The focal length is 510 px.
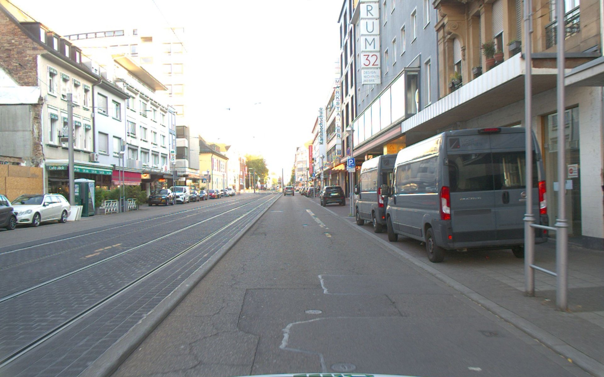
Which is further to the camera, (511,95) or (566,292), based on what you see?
(511,95)

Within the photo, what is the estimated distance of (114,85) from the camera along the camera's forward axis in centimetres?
4804

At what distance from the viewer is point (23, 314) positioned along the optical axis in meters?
6.04

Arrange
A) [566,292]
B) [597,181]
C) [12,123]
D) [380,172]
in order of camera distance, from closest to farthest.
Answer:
[566,292]
[597,181]
[380,172]
[12,123]

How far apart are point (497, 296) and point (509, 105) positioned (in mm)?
9681

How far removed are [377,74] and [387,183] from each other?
2264 cm

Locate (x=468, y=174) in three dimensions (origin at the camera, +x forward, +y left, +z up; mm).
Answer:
(13055, -4147, 268)

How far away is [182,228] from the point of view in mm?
18449

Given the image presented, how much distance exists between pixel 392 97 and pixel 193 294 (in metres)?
26.7

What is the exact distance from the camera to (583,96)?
450 inches

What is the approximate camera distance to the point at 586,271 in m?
8.22

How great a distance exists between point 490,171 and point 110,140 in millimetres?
42894

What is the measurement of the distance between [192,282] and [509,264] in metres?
5.78

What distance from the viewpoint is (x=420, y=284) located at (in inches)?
318

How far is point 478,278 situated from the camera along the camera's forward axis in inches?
326

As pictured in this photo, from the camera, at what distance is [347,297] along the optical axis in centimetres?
715

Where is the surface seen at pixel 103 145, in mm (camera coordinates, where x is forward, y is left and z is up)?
(45054, 18066, 3358)

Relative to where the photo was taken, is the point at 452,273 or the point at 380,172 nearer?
the point at 452,273

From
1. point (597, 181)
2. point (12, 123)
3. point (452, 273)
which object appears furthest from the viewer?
point (12, 123)

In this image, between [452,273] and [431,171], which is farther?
[431,171]

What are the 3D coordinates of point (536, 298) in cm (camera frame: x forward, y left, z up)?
(678, -306, -144)

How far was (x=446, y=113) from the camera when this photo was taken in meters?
16.6

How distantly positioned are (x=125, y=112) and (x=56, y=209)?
87.9 ft
